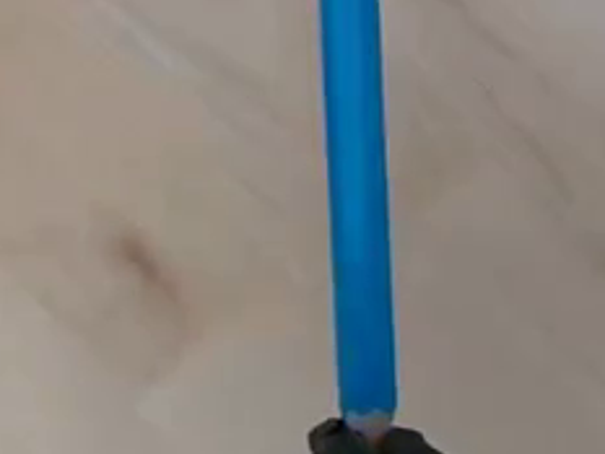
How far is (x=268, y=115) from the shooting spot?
0.17m

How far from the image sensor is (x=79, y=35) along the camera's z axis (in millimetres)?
182

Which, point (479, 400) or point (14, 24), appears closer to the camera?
point (479, 400)

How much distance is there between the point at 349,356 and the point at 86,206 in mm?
100

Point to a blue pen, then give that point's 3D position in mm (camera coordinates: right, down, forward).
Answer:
(354, 133), at (6, -11, 103)

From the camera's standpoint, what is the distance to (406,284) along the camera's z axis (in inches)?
6.50

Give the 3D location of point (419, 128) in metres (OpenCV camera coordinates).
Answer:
(0.022, -0.018, 0.162)

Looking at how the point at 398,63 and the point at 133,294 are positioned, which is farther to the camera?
the point at 133,294

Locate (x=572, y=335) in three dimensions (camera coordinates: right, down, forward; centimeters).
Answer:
(5.0, 2.1, 15.6)

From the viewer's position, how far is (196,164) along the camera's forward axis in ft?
0.58

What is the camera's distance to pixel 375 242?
0.340ft

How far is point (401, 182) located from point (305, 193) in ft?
0.06

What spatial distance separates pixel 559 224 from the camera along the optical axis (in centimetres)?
15.5

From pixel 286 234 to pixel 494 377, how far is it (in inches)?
1.97

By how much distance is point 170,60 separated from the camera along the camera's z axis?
17.6 centimetres

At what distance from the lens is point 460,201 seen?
16.1cm

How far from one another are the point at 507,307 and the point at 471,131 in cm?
3.4

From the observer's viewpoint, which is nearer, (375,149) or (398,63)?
(375,149)
